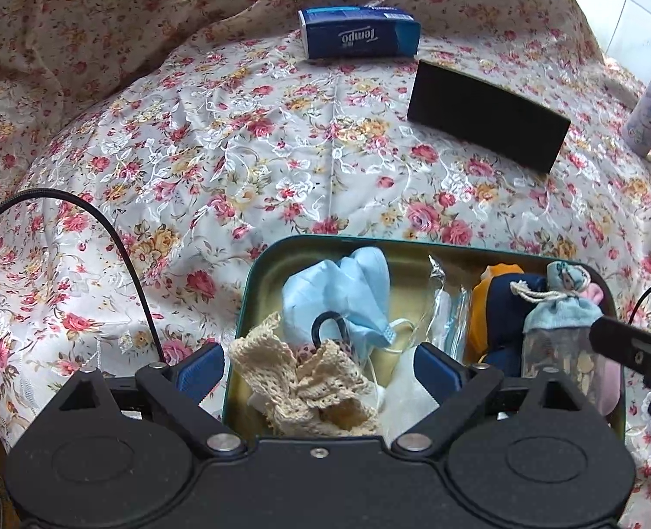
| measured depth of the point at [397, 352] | 0.21 metres |
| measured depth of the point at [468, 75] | 0.25 metres |
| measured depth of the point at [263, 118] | 0.30 metres |
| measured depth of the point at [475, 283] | 0.22 metres |
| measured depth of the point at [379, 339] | 0.18 metres |
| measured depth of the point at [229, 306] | 0.24 metres |
